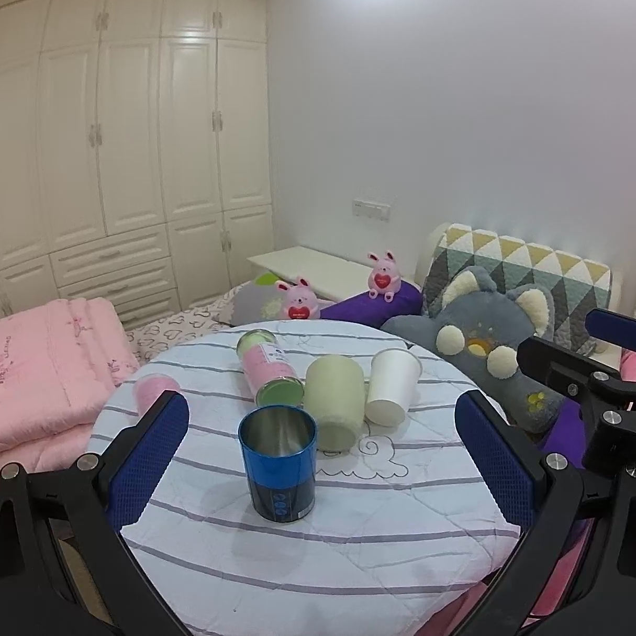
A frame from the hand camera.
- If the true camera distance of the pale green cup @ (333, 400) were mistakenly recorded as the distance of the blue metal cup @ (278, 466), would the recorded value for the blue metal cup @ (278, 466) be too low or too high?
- too high
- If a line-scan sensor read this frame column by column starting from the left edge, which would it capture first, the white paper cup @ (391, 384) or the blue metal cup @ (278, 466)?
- the blue metal cup
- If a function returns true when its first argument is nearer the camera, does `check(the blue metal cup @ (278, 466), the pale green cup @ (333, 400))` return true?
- yes
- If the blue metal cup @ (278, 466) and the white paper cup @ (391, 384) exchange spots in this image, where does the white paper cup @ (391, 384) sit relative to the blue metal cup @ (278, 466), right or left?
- left
